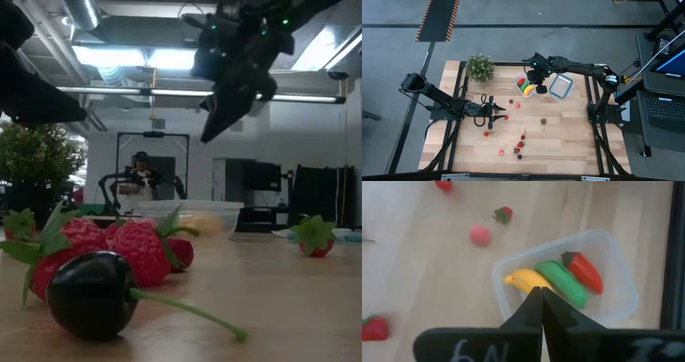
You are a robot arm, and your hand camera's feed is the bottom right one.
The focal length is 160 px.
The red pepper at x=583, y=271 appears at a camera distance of 23.8 cm.
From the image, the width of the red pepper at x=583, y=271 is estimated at 3.0 cm.
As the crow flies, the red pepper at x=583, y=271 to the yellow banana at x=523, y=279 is 9.0 cm.
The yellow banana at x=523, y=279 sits 22.5 cm from the camera.
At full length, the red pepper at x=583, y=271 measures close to 8.1 cm.
